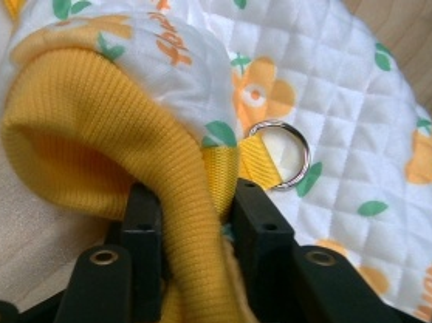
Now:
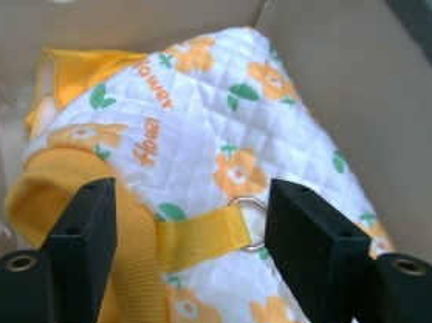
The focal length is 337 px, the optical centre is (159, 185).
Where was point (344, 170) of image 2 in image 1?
moved
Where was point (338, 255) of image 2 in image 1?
on the gripper
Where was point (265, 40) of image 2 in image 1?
out of view
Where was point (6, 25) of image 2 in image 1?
out of view
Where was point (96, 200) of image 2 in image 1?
on the gripper
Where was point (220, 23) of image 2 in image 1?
out of view
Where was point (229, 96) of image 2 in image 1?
out of view
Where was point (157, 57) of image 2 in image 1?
out of view
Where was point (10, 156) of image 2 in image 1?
out of view
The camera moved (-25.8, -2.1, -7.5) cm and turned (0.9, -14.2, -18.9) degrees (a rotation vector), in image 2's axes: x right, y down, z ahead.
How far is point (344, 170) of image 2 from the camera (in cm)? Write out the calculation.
Same point in image 1: it moved, so can't triangulate
Estimated depth: about 15.3 cm
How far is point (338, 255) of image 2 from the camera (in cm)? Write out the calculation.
Same point in image 1: it moves with the camera, so can't triangulate
Estimated depth: about 6.9 cm
